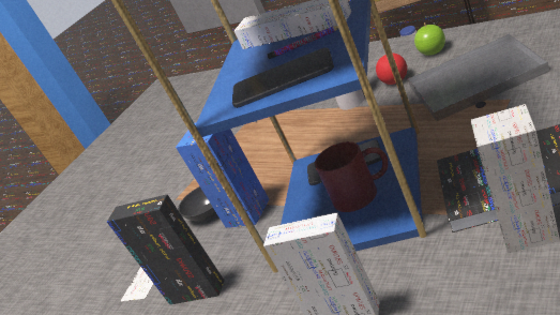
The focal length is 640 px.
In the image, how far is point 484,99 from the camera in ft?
3.934

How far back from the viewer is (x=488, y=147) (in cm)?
76.7

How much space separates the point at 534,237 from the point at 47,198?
1.236 metres

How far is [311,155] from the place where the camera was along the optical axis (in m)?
1.269

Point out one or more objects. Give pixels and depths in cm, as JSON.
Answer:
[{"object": "pen", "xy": [302, 42], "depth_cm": 99.9}, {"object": "mug", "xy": [351, 178], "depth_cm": 102.9}, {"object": "box", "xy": [233, 173], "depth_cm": 114.0}]

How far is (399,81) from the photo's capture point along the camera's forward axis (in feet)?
3.762

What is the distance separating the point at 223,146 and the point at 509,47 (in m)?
0.650

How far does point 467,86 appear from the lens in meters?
1.263

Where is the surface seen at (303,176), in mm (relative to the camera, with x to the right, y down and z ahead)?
(45, 36, 1218)

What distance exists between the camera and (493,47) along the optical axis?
4.397ft

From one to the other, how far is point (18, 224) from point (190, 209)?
0.546m

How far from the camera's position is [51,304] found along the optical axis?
1.245 m

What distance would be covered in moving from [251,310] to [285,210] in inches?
8.64

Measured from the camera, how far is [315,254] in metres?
0.809

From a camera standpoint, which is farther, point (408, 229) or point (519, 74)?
point (519, 74)

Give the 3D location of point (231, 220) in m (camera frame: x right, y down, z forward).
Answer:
(-0.088, 0.116, 1.191)
